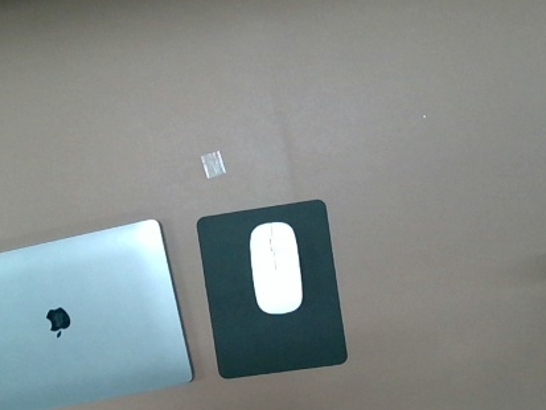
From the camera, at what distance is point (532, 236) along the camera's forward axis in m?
0.637

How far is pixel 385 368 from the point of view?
2.072 feet

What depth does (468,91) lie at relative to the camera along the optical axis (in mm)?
644

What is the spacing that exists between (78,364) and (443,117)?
21.60 inches

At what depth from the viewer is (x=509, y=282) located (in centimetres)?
63.5

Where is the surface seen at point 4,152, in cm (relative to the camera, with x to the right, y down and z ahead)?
(-34.8, -6.8, 64.6)

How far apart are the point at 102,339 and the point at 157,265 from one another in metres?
0.119

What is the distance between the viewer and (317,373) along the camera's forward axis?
63.2cm

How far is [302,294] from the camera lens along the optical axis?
0.635 meters

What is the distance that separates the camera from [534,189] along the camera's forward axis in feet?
2.096

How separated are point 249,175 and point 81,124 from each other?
0.736 ft

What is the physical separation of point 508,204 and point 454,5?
0.248 m

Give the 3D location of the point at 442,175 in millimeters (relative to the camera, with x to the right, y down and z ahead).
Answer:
(204, -35, 641)

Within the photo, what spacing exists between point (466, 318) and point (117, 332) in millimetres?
433

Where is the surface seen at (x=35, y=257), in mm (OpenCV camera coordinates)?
(-304, 67, 631)

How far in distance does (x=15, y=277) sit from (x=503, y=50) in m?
0.665

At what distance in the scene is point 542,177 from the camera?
0.639 metres

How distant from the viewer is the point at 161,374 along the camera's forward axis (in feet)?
2.050
